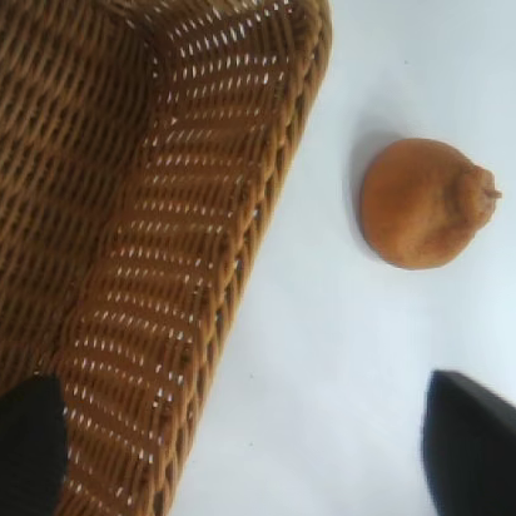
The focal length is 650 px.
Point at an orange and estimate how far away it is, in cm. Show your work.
Position in the image: (422, 204)
Endpoints: (383, 260), (458, 150)
Apparent span = √((458 - 383)² + (260 - 150)²) = 133 px
True span ≈ 8.3 cm
Distance = focal length × true span / apparent span = 650 × 8.3 / 133 = 40.6 cm
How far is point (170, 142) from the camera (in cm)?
30.3
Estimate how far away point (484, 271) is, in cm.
51.6
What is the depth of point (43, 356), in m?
0.291
